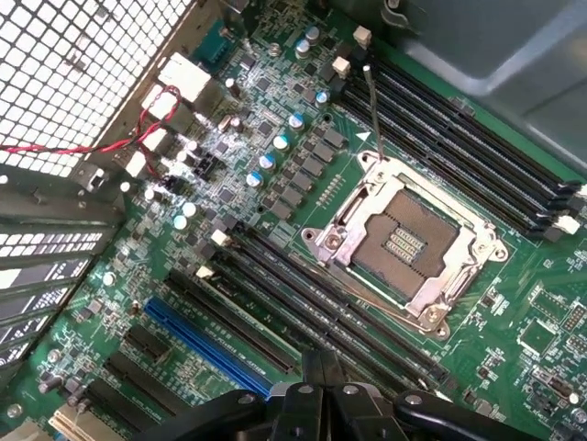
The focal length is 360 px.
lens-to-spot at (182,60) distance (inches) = 7.4
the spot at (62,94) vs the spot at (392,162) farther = spot at (392,162)
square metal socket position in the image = (404,243)
